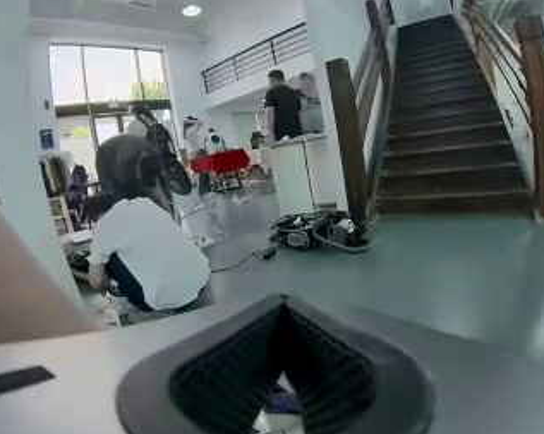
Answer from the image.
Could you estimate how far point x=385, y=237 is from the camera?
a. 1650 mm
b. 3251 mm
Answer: a.
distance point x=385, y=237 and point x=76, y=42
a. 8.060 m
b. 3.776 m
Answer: a.
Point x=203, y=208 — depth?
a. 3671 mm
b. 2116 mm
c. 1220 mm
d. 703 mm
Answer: a.
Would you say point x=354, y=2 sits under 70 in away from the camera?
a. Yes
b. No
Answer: b.
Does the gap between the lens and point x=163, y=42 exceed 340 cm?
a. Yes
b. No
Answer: a.
